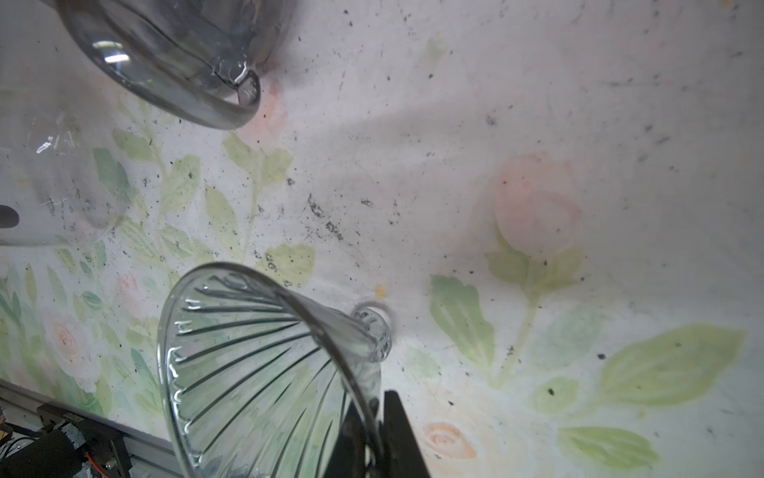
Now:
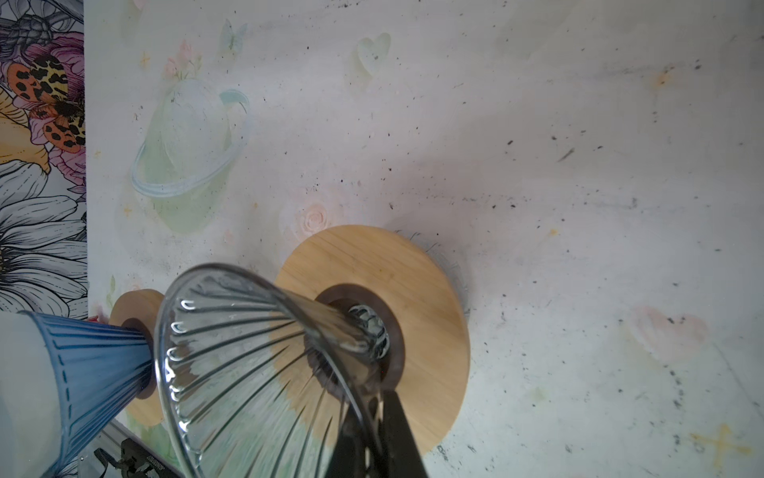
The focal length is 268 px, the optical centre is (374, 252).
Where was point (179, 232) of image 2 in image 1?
out of view
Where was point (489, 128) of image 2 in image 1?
out of view
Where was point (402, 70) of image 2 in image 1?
out of view
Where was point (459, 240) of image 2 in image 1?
out of view
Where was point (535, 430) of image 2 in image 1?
[441, 117]
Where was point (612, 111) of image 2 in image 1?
out of view
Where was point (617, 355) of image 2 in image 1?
out of view
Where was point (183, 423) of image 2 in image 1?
moved
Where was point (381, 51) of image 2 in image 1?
out of view
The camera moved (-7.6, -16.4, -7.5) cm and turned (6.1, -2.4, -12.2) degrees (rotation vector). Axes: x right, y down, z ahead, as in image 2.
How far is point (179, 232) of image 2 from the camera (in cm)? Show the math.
Match in image 1: out of view, so can't triangulate
Depth ≈ 38.5 cm
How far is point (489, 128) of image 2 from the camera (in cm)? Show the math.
Match in image 1: out of view, so can't triangulate
Depth ≈ 20.7 cm
